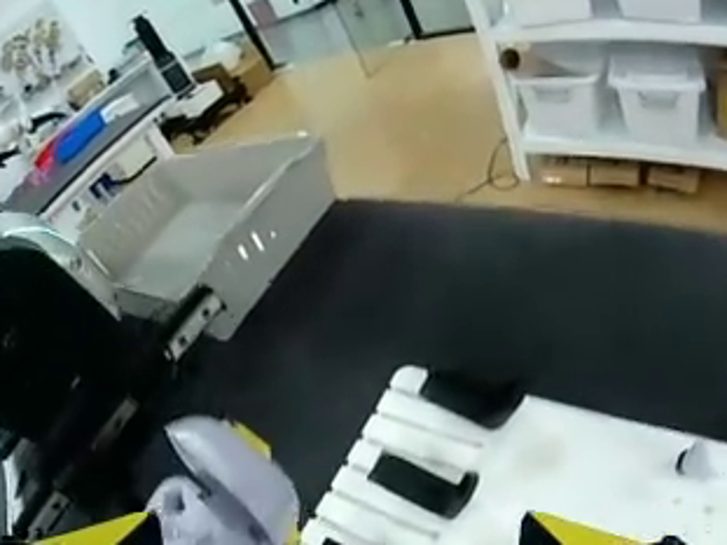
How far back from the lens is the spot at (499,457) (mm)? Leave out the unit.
260
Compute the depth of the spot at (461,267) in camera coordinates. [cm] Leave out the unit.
39.8
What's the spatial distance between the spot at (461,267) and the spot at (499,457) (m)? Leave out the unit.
0.175
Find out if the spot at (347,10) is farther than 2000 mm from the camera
Yes.
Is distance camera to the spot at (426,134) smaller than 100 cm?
No.
